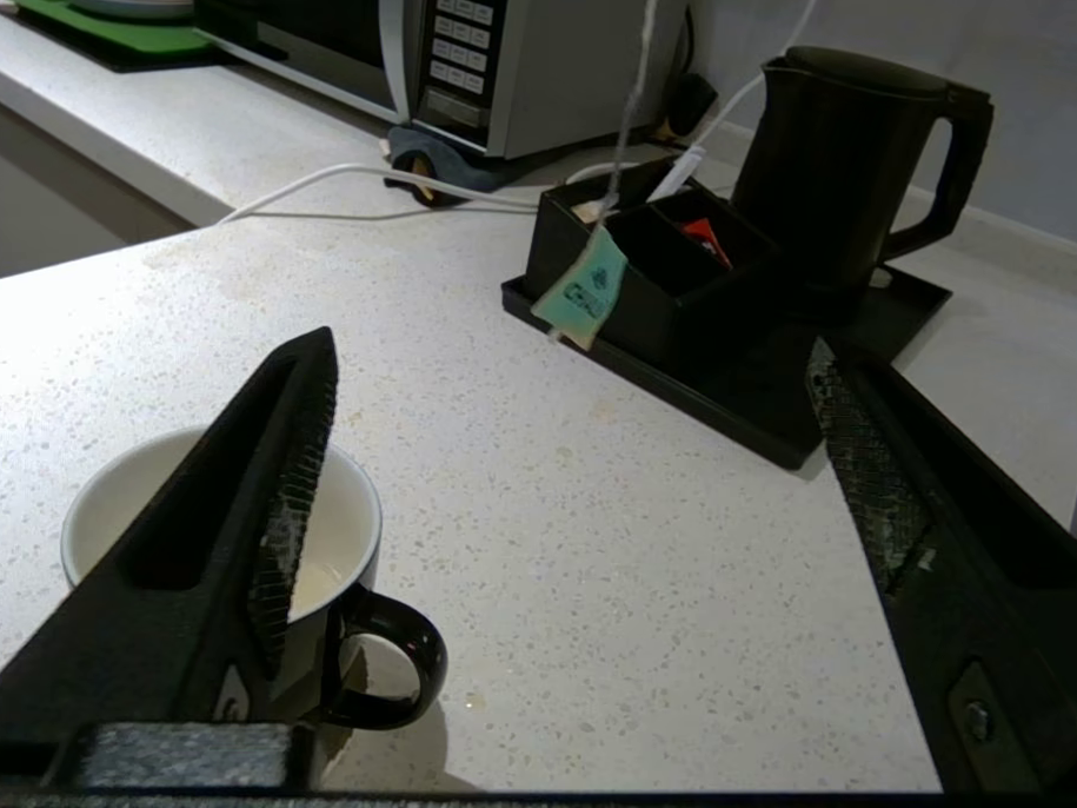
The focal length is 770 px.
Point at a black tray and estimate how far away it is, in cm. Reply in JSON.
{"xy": [738, 391], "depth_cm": 50.8}
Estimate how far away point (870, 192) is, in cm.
57.1
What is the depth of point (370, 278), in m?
0.56
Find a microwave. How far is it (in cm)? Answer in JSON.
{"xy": [477, 50], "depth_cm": 68.3}
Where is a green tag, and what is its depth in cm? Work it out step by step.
Location: (576, 305)
Endpoints: (568, 271), (612, 308)
Span in the image = sqrt((612 - 568)**2 + (308 - 271)**2) = 57 px
Physical span ~ 3.8 cm
Distance from the camera = focal length * physical span / span in the image = 770 * 3.8 / 57 = 51.3 cm
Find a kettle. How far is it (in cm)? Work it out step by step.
Location: (853, 111)
Endpoints: (823, 317), (885, 61)
Span in the image = sqrt((885 - 823)**2 + (317 - 61)**2) = 263 px
Physical span ~ 19.2 cm
Distance from the camera = focal length * physical span / span in the image = 770 * 19.2 / 263 = 56.2 cm
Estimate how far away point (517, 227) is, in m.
0.67
